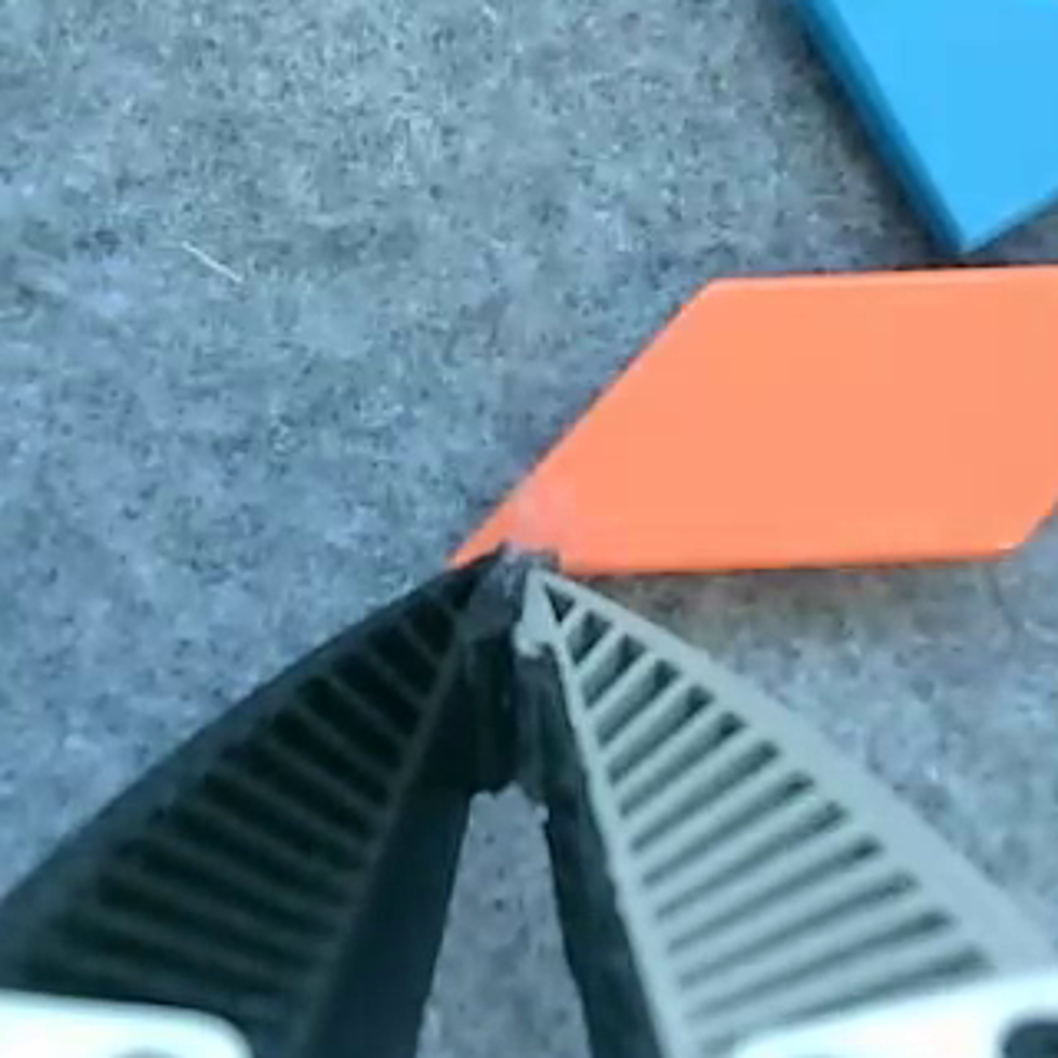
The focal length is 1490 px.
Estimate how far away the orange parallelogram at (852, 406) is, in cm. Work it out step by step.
Actual span ~ 2.5 cm
Opposite edges: (847, 272), (858, 566)
Apparent span = sqrt((858 - 847)**2 + (566 - 272)**2) = 294 px
Depth = focal length * actual span / apparent span = 1490 * 2.5 / 294 = 12.7 cm
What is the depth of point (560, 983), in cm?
13.1
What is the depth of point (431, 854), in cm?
10.6
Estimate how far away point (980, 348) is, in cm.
12.7
